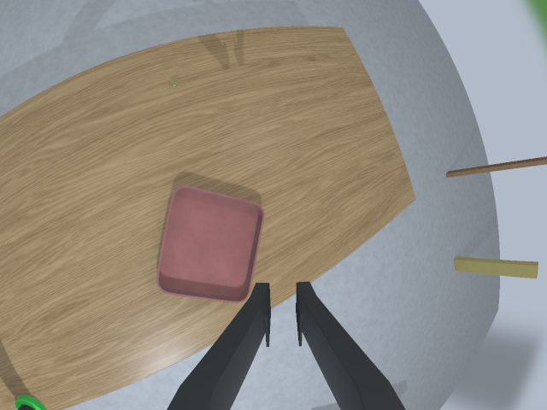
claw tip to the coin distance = 43 cm
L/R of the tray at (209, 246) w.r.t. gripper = left
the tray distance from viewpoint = 42 cm
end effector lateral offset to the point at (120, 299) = left: 27 cm
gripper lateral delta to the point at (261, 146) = left: 4 cm
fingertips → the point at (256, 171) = 34 cm
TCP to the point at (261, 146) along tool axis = 35 cm
